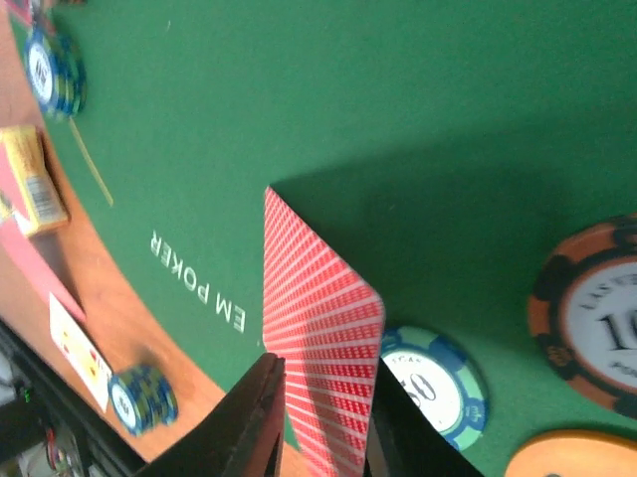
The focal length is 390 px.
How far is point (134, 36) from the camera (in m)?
0.162
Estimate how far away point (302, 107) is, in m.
0.118
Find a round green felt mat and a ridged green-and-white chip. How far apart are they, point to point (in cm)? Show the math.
Round green felt mat: at (300, 99), depth ≈ 11.8 cm
Ridged green-and-white chip: at (433, 382), depth ≈ 11.0 cm
Offset in the image plane ≈ 9.1 cm
Depth offset = 11.8 − 11.0 = 0.8 cm
Distance = √(offset in the image plane² + depth offset²) = √(9.1² + 0.8²) = 9.1 cm
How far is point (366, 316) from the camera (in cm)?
7.3
